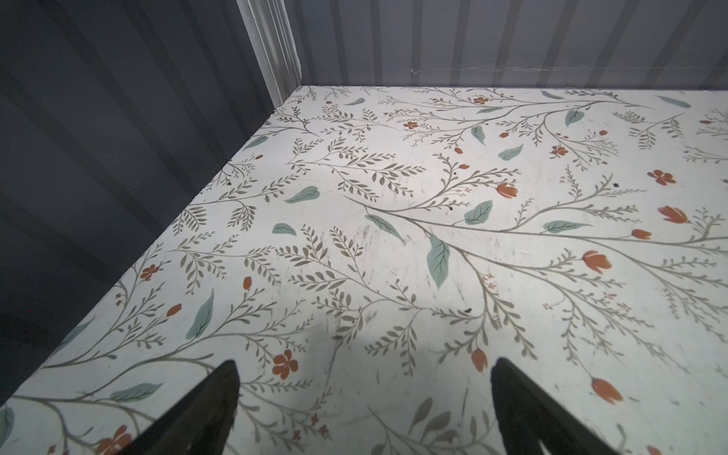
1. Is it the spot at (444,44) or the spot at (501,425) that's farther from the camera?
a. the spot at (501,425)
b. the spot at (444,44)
b.
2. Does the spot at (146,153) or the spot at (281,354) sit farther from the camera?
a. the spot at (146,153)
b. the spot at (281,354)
a.
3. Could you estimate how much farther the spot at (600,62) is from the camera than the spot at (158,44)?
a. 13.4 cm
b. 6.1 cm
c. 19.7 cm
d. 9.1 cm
b.
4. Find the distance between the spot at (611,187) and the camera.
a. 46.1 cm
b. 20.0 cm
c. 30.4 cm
b.
